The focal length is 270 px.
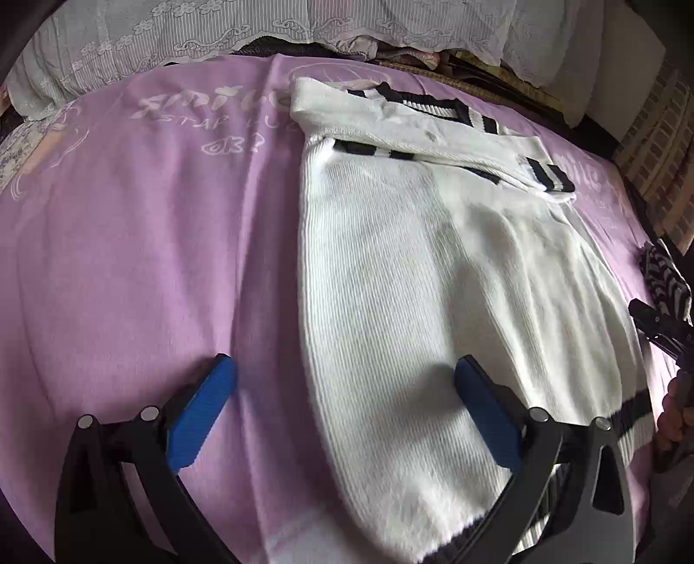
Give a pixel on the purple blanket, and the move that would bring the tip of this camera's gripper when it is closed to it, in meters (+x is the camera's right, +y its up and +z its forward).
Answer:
[129,260], offset (-0.108, 0.047, -0.028)

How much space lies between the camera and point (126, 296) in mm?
95

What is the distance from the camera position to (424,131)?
23.5cm

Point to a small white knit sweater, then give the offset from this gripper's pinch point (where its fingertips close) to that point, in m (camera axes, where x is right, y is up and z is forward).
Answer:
(433,269), offset (0.047, 0.043, 0.001)

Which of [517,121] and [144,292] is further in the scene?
[517,121]

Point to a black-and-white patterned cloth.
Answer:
(663, 277)

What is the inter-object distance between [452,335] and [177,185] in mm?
181

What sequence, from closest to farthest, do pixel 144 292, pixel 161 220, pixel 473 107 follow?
pixel 144 292 < pixel 161 220 < pixel 473 107

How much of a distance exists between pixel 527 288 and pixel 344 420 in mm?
118

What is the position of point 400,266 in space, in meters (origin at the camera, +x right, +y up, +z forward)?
(0.028, 0.009, 0.129)

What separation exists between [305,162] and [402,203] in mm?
67

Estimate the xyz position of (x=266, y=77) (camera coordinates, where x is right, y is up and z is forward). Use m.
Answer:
(-0.104, 0.281, 0.270)

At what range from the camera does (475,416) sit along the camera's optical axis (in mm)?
85

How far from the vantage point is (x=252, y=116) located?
0.676 feet

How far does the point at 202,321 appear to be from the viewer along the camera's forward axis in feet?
0.348

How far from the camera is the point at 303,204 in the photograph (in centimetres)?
13.6

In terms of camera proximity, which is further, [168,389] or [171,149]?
[171,149]

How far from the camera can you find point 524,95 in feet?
1.561

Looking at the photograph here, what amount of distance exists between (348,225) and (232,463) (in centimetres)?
12.5

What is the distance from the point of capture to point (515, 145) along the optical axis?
29.1 cm
